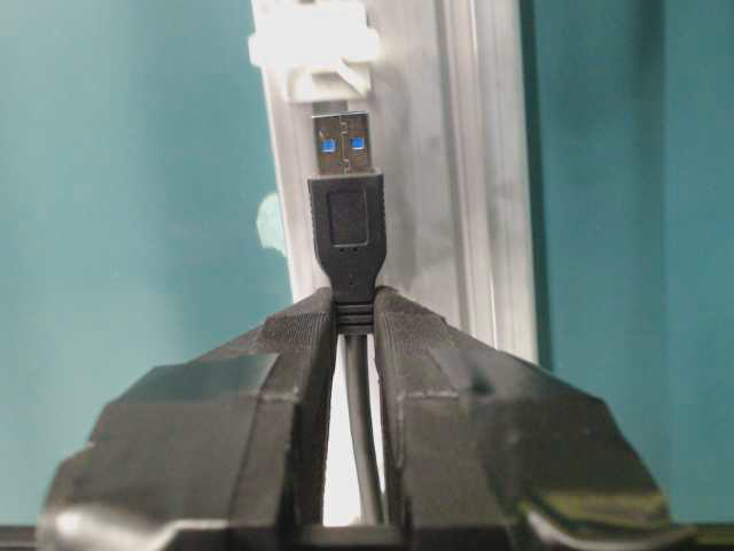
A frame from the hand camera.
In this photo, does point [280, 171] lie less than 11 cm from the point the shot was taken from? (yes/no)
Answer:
No.
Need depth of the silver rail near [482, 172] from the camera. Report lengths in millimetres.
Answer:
186 mm or so.
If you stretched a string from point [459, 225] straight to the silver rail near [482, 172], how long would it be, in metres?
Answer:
Best guess: 0.014 m.
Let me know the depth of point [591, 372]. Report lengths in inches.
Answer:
Estimated at 8.5 in.
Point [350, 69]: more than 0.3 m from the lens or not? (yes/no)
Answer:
No.
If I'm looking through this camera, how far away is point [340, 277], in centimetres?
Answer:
It's roughly 15.8 cm from the lens.
